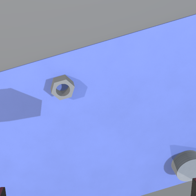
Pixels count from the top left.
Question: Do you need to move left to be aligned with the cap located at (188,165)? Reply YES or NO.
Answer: NO

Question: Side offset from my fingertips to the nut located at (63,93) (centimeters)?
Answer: About 2.4 cm to the left.

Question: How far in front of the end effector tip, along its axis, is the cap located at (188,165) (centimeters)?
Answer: That'd be 14.8 cm.

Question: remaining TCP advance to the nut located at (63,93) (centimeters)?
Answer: Looks like 11.4 cm.

